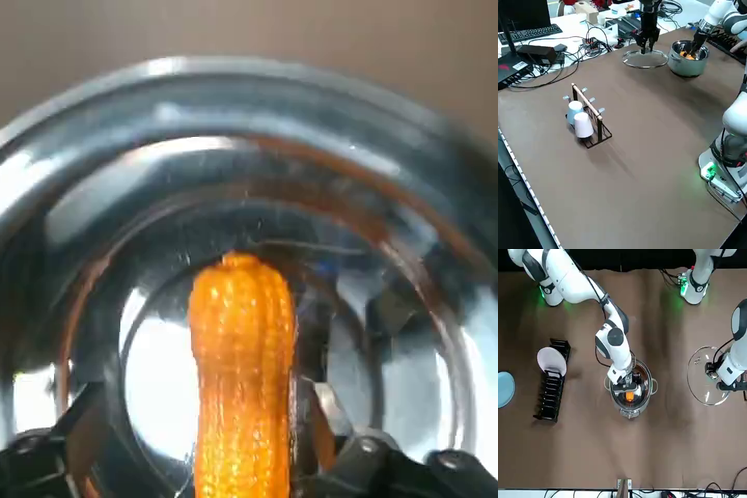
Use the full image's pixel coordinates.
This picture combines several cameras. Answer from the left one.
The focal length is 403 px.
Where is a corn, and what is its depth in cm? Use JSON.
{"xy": [243, 364], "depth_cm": 12.7}
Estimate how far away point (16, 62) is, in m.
0.286
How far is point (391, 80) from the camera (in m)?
0.232
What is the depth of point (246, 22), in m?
0.252
